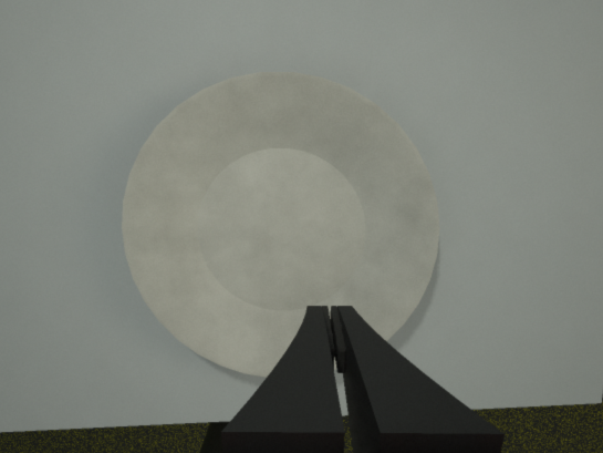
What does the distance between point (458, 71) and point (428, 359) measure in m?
0.22

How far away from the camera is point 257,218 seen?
24.1 centimetres

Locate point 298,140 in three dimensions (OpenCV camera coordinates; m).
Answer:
(-0.003, -0.060, 0.224)

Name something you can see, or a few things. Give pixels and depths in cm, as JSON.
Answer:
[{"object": "plate", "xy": [277, 216], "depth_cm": 24.1}]

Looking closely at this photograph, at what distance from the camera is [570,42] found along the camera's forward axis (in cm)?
21.1

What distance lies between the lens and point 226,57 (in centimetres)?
21.7

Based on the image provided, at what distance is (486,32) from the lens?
0.690 ft

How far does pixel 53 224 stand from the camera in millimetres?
250

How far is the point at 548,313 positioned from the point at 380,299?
137mm

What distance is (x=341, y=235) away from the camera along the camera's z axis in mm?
243

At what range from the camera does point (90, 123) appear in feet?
0.76

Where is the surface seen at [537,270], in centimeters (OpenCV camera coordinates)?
(17.9, 3.3, 25.1)

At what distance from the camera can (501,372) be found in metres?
0.27
